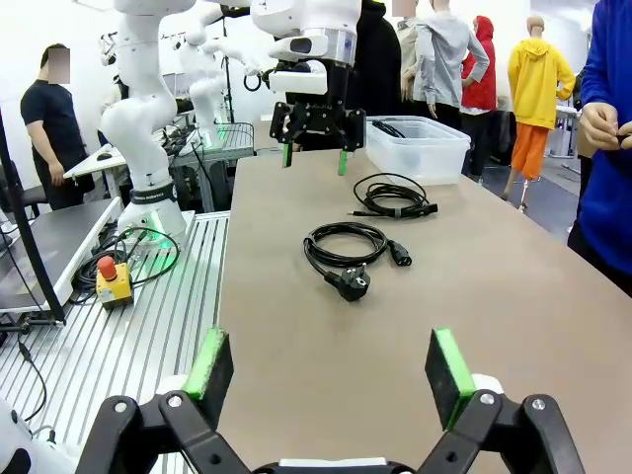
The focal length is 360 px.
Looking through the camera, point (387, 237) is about 59.4 cm away.
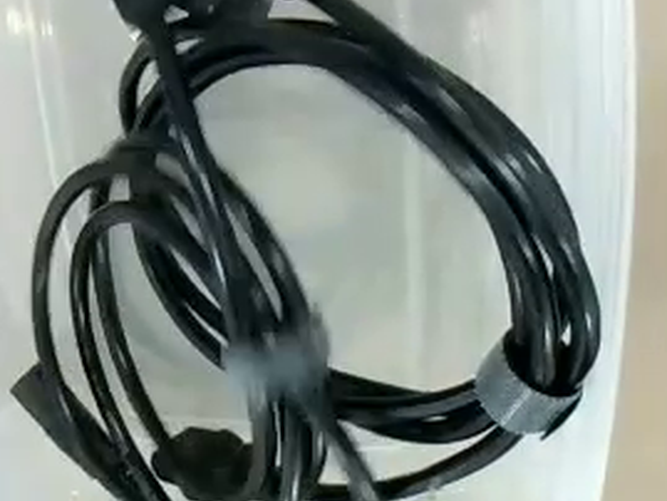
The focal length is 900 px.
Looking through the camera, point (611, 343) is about 18.0 cm away.
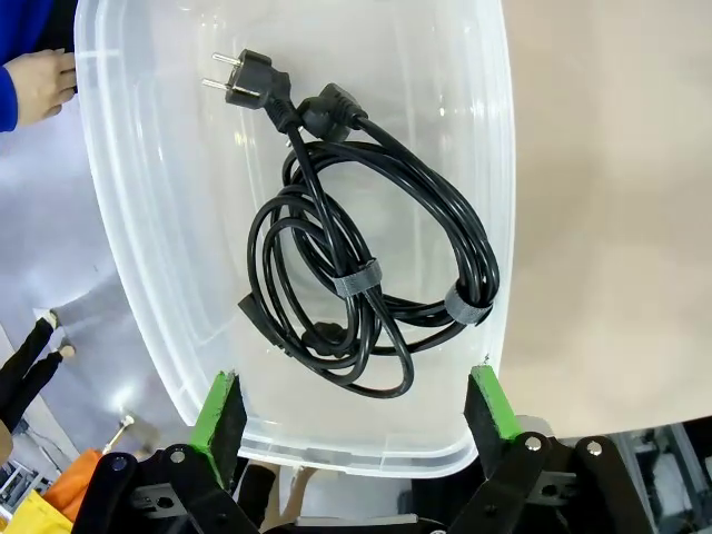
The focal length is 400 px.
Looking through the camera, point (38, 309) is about 184.7 cm away.
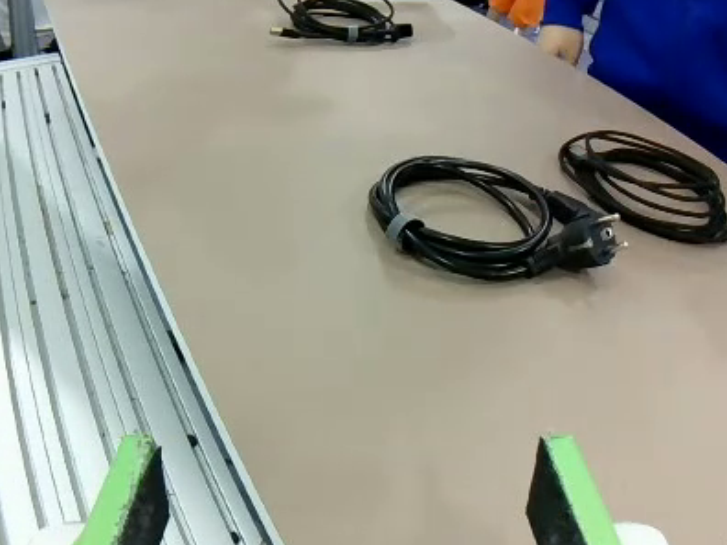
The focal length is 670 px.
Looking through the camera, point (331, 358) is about 34.5 cm away.
